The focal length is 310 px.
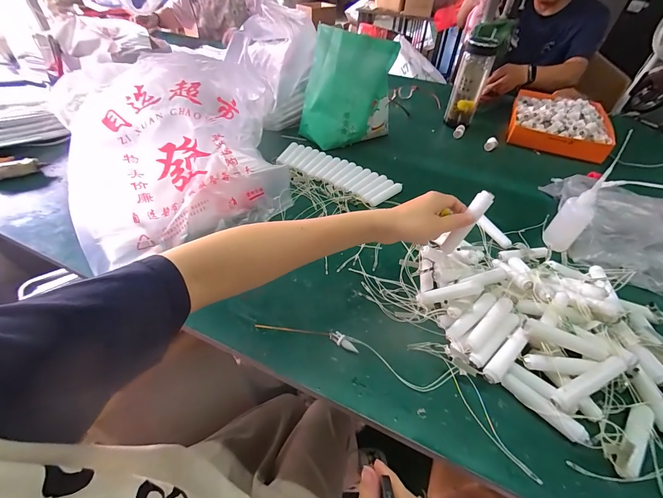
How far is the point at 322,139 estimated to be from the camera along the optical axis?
768 millimetres

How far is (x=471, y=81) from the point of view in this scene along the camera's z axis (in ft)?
2.637

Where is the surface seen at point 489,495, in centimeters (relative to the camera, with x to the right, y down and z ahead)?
(33.0, 51.4, 64.7)

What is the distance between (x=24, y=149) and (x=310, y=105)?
0.669 m

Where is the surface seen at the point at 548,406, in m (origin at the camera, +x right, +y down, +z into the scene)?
(0.240, 0.174, 0.342)

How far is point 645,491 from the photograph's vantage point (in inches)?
12.04

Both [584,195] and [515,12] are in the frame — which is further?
[515,12]

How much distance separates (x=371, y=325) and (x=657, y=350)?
339 mm

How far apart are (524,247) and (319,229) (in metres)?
0.385

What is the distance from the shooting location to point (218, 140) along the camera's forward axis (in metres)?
0.571

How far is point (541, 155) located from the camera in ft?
2.574

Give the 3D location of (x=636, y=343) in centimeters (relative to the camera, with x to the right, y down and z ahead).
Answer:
(37.7, 11.7, 38.4)

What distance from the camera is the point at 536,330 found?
1.239 feet

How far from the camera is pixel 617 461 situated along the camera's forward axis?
309 millimetres

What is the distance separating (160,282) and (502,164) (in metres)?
0.778

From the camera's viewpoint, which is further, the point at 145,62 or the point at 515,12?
the point at 515,12

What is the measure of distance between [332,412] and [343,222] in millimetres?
498

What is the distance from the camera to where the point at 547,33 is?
3.715 ft

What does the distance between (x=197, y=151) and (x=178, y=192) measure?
0.082 metres

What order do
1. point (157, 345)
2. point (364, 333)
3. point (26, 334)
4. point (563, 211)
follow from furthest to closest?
point (563, 211), point (364, 333), point (157, 345), point (26, 334)

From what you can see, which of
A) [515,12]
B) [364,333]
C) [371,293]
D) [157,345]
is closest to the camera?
[157,345]

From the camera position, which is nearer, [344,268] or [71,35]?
[344,268]

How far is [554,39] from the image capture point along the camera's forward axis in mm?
1106
